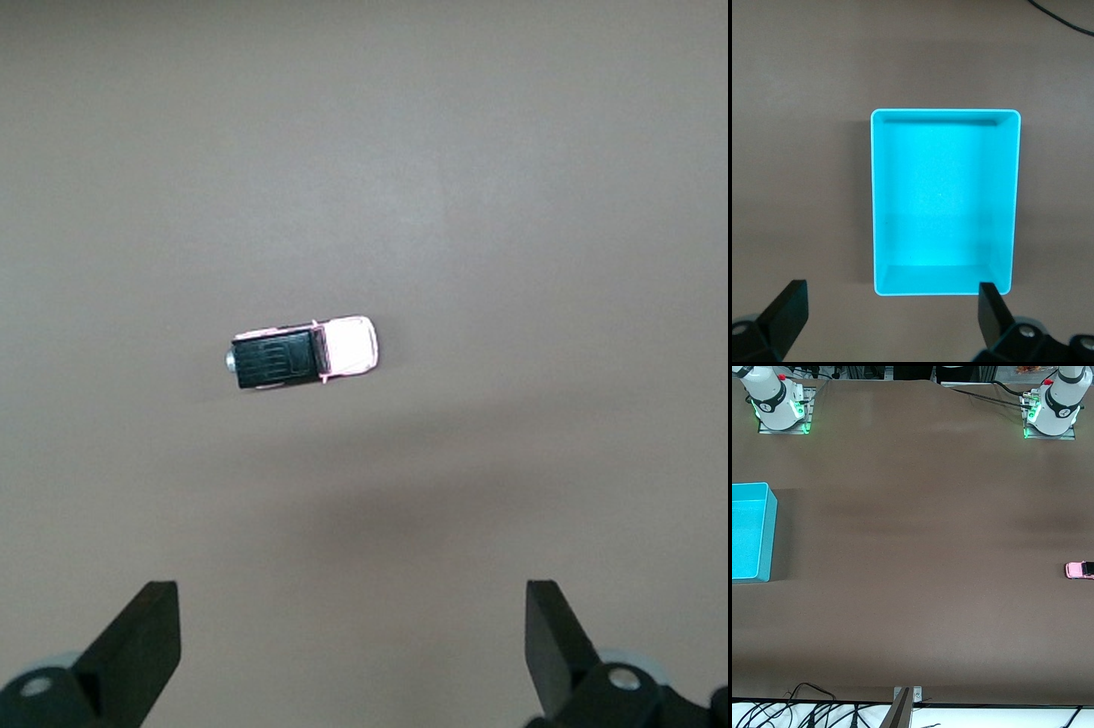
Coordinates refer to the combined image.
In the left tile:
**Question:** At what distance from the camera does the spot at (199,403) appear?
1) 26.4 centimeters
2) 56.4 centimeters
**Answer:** 2

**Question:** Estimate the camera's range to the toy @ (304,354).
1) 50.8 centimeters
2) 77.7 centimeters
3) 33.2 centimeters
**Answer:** 1

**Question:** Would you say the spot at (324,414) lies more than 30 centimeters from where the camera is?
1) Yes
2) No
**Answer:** 1

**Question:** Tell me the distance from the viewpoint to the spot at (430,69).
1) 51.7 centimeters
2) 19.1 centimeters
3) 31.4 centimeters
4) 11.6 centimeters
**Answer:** 1

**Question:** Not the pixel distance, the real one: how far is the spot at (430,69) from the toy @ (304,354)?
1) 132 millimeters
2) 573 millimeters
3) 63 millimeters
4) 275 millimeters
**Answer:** 4

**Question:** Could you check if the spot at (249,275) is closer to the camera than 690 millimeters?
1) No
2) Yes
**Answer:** 2

